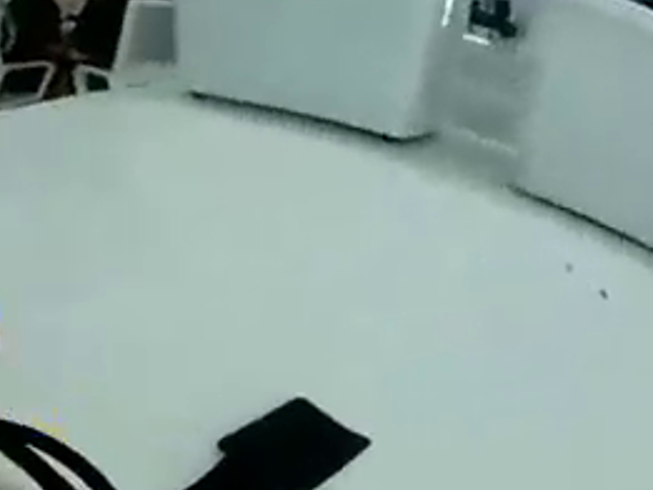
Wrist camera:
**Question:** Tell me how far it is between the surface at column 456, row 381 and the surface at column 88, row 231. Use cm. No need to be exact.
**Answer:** ~22 cm

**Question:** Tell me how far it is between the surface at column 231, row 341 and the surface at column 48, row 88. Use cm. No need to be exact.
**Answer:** ~292 cm

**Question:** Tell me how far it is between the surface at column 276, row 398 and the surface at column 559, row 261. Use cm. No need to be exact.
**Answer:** ~31 cm

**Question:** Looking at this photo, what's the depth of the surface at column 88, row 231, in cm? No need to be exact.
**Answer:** ~29 cm

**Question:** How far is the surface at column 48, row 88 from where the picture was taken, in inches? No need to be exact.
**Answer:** ~101 in

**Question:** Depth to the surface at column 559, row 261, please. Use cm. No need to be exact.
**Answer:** ~41 cm

